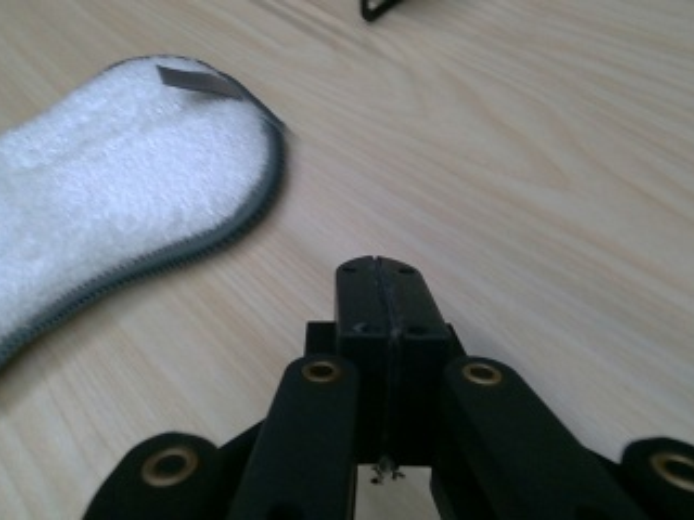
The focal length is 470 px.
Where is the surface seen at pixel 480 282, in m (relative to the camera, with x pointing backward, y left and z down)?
(-0.144, -0.040, 0.007)

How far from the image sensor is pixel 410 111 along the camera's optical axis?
0.179 metres

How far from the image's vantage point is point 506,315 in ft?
0.453

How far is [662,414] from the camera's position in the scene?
0.403 ft

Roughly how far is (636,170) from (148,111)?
0.170m

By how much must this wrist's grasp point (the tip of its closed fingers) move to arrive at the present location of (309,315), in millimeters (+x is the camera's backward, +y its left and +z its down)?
(-30, 15, 8)

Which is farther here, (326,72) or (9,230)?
(326,72)

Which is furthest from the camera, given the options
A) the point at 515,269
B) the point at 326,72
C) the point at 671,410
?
the point at 326,72

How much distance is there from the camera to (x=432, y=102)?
18.0cm

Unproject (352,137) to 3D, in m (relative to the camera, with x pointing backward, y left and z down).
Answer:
(-0.174, -0.002, -0.045)

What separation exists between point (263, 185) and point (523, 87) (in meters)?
0.105

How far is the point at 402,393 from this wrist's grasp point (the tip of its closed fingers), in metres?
0.038

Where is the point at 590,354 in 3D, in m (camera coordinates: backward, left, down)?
(-0.131, -0.067, 0.026)

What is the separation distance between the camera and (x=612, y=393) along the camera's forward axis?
126 mm

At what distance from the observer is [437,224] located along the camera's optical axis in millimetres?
154

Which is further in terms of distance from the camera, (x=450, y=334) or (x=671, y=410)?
(x=671, y=410)

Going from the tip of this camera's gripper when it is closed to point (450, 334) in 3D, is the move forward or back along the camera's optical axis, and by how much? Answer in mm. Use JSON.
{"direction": "back", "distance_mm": 34}

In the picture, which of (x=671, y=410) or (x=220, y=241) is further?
(x=220, y=241)

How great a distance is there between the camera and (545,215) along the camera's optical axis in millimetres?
153

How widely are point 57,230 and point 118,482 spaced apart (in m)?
0.121

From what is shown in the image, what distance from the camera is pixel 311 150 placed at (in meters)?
0.173

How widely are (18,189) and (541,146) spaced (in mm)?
180

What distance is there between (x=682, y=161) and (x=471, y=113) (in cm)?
7.0

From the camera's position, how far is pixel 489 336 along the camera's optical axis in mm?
136

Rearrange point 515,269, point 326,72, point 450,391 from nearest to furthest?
point 450,391 → point 515,269 → point 326,72

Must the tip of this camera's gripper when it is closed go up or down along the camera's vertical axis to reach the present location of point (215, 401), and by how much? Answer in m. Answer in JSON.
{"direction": "down", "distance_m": 0.032}

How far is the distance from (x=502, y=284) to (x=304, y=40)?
0.446 ft
